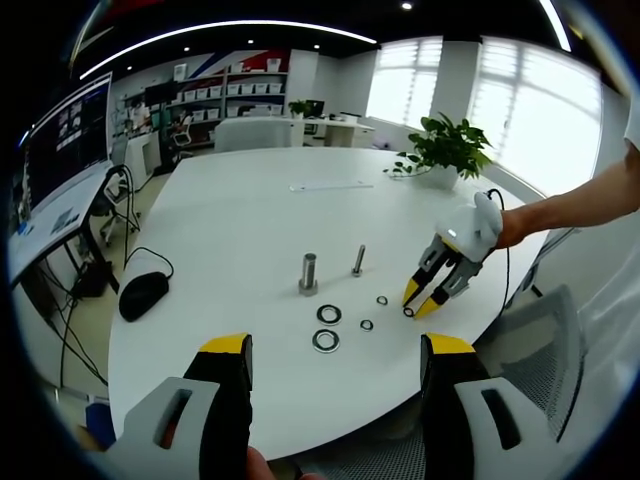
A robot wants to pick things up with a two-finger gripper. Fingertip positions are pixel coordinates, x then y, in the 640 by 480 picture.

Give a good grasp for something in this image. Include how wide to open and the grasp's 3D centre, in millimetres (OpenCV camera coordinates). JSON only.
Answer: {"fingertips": [[298, 264], [319, 282]], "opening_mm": 46, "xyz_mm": [-32, 43, 310]}

